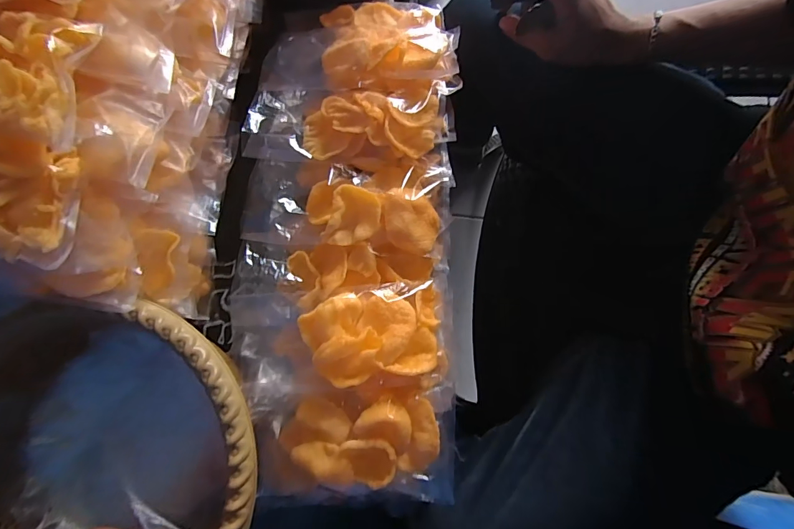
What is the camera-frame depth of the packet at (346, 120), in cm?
42.5
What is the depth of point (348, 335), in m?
0.347
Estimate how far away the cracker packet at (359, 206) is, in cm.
41.2
